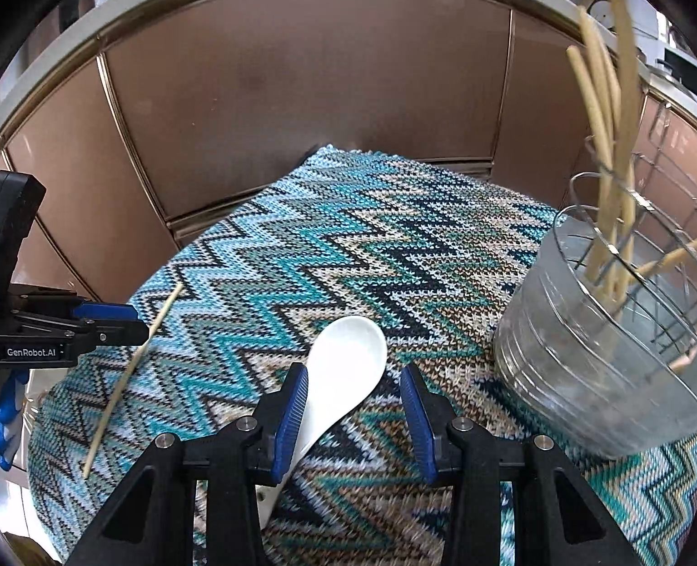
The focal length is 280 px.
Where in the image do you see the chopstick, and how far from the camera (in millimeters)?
(126,375), 160 millimeters

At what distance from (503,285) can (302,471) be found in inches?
7.28

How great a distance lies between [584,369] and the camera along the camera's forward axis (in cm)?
8.3

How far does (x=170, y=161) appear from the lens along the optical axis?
30.5 centimetres

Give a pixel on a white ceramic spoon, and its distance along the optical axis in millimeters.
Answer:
(339,376), 149 millimeters

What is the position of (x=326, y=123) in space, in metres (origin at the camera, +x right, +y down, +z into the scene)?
(-0.030, -0.217, 0.336)

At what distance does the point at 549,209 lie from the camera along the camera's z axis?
24.2 centimetres

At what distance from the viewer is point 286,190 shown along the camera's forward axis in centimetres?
30.1

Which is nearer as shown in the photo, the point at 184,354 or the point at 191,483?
the point at 191,483

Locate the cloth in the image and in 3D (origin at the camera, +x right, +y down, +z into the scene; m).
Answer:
(348, 244), at (0.000, -0.031, 0.229)

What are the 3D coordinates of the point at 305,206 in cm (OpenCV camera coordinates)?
(-4.3, -7.6, 27.1)

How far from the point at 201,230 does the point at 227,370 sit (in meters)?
0.313

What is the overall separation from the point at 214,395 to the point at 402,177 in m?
0.276

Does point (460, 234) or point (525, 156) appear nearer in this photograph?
point (460, 234)

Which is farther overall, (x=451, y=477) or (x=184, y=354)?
(x=184, y=354)

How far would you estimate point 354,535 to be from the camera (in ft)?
0.315

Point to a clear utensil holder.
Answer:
(598, 353)

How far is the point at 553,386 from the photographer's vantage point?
0.104 meters

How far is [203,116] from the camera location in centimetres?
27.8

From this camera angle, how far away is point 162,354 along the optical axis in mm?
172

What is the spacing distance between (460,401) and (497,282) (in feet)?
0.324
